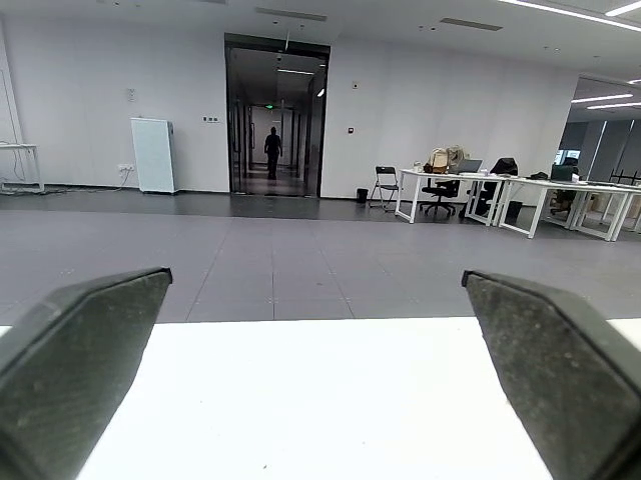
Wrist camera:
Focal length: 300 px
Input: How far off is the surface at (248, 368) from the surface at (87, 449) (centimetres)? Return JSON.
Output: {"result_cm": 29}
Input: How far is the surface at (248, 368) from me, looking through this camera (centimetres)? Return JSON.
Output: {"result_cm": 34}
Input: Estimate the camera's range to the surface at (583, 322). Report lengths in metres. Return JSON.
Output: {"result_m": 0.06}
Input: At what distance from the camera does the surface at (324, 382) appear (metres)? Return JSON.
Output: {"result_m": 0.33}
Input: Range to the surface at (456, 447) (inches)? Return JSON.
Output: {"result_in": 10}
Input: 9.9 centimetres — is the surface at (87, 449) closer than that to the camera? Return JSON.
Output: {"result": true}
